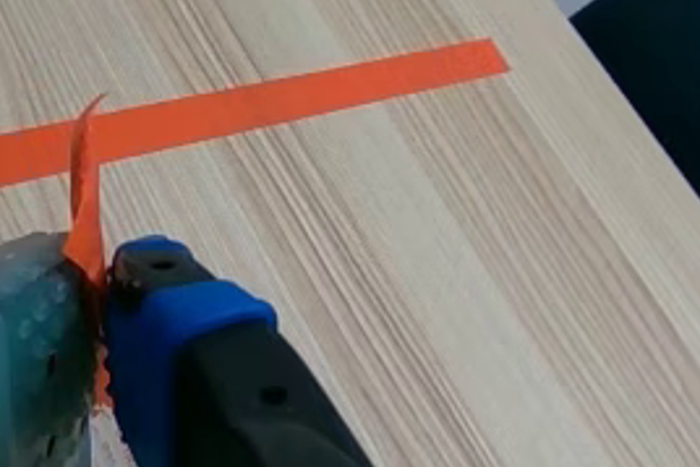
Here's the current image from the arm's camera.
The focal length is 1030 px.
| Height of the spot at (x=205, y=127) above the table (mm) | 0 |
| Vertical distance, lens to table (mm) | 281 |
